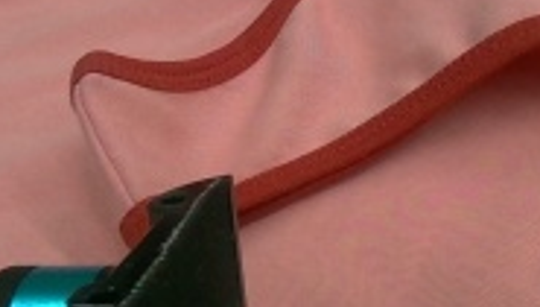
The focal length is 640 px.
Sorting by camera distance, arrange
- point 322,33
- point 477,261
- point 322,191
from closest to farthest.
1. point 477,261
2. point 322,191
3. point 322,33

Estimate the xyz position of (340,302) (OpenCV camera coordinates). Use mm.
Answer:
(15, 33, 137)

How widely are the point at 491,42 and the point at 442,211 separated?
0.143ft

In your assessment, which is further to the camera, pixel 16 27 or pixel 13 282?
pixel 16 27

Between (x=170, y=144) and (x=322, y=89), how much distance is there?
0.044 meters

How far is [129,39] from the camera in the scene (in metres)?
0.231

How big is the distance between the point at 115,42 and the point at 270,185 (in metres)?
0.099

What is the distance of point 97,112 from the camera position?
0.609 ft

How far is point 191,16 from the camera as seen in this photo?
0.234m

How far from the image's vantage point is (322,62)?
191mm

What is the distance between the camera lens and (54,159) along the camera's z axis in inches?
7.47

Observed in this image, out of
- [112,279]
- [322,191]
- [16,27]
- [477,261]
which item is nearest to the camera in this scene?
[112,279]

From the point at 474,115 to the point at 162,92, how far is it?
8.9 cm

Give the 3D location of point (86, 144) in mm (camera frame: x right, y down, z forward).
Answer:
(-49, -2, 187)

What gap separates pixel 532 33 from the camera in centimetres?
14.7

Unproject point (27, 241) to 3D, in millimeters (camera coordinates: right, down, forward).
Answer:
(-58, 22, 168)

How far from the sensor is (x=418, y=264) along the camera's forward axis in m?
0.139

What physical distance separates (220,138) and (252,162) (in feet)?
0.050

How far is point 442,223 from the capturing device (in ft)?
0.478

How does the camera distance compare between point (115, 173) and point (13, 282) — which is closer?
point (13, 282)

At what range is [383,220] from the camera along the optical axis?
15.0cm

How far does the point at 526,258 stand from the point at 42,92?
0.520 ft

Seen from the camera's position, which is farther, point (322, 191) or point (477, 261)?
point (322, 191)
